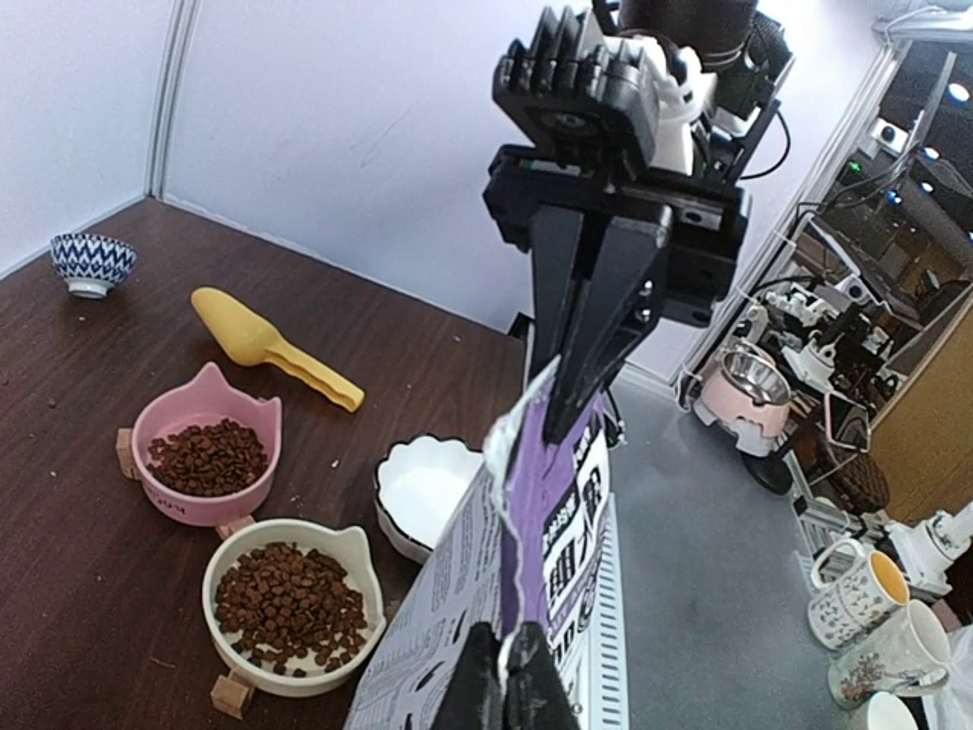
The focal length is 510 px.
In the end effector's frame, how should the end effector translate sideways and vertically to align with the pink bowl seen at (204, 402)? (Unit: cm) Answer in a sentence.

The sideways and vertical offset from the gripper's axis to the pink bowl seen at (204, 402) is 26.9 cm to the left and 9.8 cm down.

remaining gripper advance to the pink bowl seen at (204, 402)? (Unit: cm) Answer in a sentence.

Only counting the approach direction, the pink bowl seen at (204, 402) is forward of the fingertip plane by 29.8 cm.

